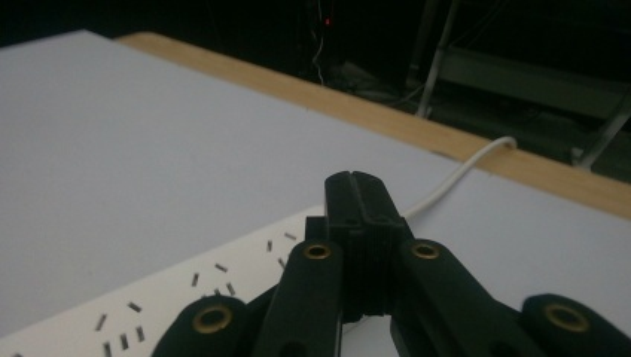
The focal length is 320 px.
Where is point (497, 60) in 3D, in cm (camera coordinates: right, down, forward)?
(87.4, -56.5, 153.7)

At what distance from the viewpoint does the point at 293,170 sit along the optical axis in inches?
11.28

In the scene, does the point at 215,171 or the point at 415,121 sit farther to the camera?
the point at 415,121

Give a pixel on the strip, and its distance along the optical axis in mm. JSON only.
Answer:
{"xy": [149, 313], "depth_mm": 151}

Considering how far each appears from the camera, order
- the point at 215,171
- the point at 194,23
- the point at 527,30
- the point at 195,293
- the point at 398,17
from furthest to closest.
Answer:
the point at 398,17
the point at 527,30
the point at 194,23
the point at 215,171
the point at 195,293

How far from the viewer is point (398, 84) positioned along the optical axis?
6.434ft

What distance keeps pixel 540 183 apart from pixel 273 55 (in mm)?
1489

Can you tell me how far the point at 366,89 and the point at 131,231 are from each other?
6.254ft

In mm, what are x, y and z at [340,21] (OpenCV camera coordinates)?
(154, -964, 1983)

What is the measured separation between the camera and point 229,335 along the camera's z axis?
5.3 cm

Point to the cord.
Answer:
(454, 179)

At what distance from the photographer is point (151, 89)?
1.250 ft

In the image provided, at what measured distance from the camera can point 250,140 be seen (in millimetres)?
317

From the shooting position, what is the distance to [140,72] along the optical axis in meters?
0.42

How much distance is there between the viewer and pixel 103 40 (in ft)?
1.60

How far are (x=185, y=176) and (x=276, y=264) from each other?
0.14 meters

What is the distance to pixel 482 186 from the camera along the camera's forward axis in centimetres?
29.2

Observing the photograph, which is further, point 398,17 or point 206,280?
point 398,17

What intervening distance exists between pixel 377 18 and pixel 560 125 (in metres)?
1.22
